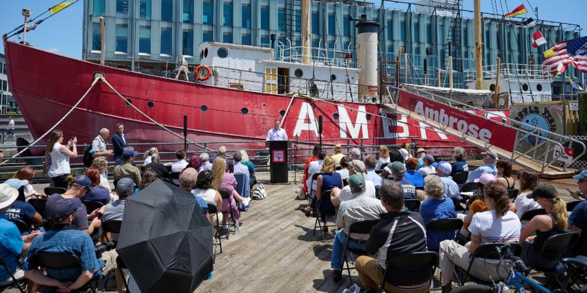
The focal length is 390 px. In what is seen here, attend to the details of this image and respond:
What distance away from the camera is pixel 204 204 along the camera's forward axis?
4.66m

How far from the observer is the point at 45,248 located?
2996 millimetres

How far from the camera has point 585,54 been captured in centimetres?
1506

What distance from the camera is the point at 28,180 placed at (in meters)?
5.21

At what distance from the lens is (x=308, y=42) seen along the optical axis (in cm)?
1797

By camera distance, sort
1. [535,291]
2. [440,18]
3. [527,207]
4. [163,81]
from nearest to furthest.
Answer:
1. [535,291]
2. [527,207]
3. [163,81]
4. [440,18]

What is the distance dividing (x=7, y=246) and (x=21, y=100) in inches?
466

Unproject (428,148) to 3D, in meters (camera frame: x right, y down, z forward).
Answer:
(6.14, 0.09, 17.88)

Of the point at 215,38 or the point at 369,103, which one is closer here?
the point at 369,103

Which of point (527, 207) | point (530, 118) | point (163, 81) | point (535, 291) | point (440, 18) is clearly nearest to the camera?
point (535, 291)

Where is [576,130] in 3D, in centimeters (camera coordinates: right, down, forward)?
(1040, -60, 1441)

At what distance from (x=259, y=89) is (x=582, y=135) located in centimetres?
1195

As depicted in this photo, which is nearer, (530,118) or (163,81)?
(163,81)

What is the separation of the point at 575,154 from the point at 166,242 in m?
15.4

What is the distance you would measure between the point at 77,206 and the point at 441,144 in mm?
18156

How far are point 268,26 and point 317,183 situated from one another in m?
35.7

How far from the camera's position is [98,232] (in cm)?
514

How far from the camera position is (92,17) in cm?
3303

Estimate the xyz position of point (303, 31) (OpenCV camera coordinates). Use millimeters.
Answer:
(467, -5317, 18109)

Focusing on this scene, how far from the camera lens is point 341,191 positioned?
491 cm

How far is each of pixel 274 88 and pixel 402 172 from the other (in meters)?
11.3

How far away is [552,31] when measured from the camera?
54156mm

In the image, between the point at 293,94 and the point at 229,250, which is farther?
the point at 293,94
